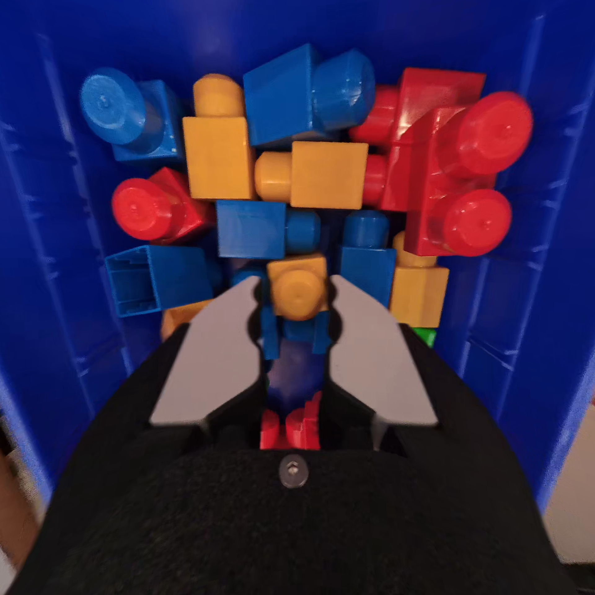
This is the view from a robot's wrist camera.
**Which sits closer to the camera, the spot at [162, 361] or the spot at [471, 349], in this frame? Reply in plain English.**
The spot at [162, 361], it seems.

**which is deeper the spot at [290, 7] or the spot at [115, 350]
Reply in plain English.**
That's the spot at [115, 350].

**Checking: how far is the spot at [77, 11] from my camera right now? Reply in plain English.**
Looks like 89 mm.

**Depth to the spot at [122, 12], please. Reply in plain English.**
Approximately 90 mm.

**The spot at [471, 349] from the spot at [290, 7], distance? Reply in plain English.**
About 170 mm.

**Estimate how far from the lens the spot at [360, 330] is. Reply in plain English.**
It's about 90 mm away.

**Q: distance between the spot at [115, 350] and the spot at [77, 11]? Reply in plain English.**
Approximately 141 mm.

